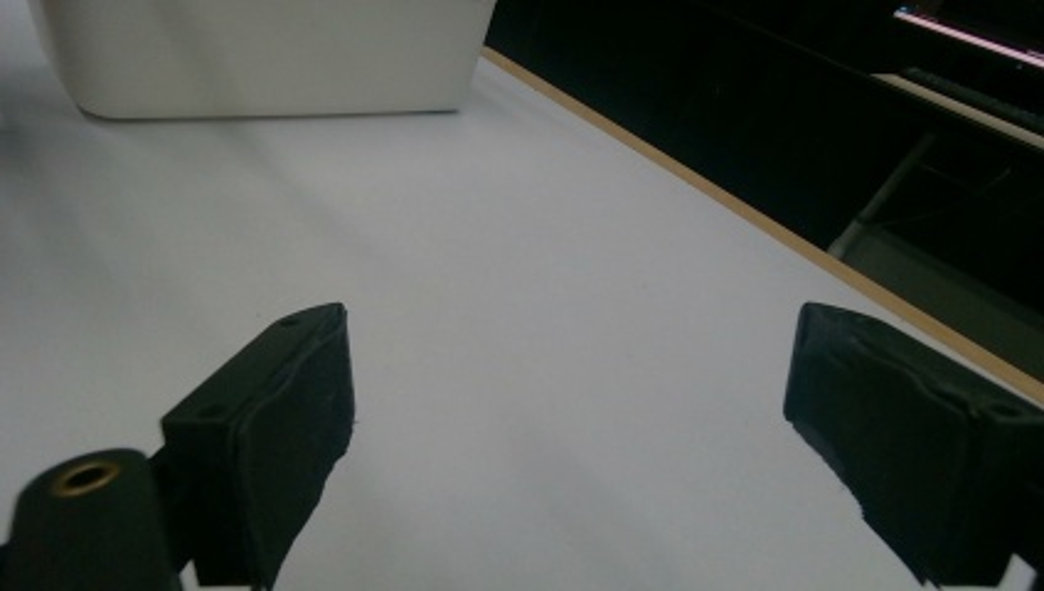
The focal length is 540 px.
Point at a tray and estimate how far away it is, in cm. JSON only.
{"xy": [259, 57], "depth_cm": 31.5}
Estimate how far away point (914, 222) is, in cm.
150.9
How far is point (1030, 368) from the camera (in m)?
1.375
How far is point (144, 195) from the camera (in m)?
0.254
